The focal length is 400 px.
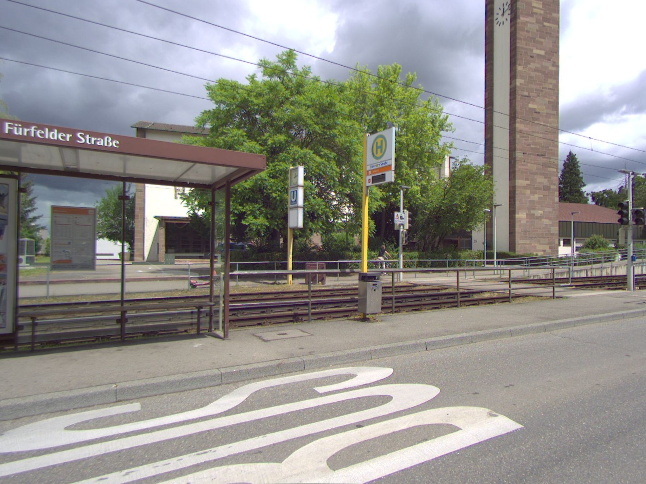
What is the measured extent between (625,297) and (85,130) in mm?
12820

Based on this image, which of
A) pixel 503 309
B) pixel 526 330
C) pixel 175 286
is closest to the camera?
pixel 526 330

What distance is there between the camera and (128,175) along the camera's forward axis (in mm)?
5683

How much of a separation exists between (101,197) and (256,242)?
36.1m

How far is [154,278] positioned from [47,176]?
11.4m

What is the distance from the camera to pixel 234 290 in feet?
41.8

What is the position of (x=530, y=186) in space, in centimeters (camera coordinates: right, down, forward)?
(1932, -495, 3750)

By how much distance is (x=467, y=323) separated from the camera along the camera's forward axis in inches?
272

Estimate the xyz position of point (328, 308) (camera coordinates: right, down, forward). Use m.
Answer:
(0.13, 1.49, 9.22)

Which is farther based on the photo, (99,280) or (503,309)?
(99,280)

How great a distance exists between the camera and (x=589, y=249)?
1442 inches

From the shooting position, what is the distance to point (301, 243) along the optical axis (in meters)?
21.8

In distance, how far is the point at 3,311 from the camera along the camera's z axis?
4.80 meters

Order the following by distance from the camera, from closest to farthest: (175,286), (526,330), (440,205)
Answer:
(526,330) < (175,286) < (440,205)

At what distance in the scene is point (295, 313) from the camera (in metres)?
8.72

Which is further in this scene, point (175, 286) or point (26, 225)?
point (175, 286)

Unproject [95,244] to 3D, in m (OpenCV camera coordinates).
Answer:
(-3.19, 0.04, 5.50)

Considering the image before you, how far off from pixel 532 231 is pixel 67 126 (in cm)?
4018

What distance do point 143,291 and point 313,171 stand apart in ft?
28.2

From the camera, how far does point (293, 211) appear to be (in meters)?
15.4

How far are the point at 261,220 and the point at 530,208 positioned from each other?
3030cm

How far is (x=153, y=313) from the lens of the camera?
8.60 meters

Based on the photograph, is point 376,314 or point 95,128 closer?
point 95,128
